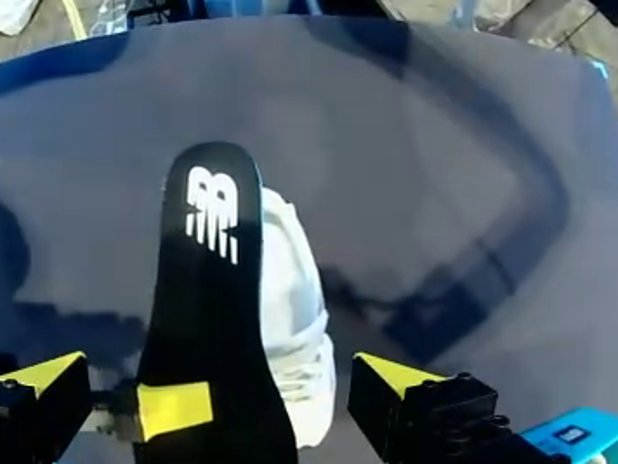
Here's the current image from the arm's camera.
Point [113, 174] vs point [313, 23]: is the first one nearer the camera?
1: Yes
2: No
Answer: 1
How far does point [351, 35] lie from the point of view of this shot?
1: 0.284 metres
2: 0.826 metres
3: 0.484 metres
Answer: 3
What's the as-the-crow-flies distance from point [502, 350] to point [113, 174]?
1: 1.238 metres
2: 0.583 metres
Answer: 2
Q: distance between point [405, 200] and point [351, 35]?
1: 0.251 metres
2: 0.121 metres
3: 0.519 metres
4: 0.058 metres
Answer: 1
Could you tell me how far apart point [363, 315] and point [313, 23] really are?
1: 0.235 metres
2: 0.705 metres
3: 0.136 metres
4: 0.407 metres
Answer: 4
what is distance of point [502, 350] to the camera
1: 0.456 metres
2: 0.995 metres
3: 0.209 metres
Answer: 1
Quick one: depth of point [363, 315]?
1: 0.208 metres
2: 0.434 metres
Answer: 2
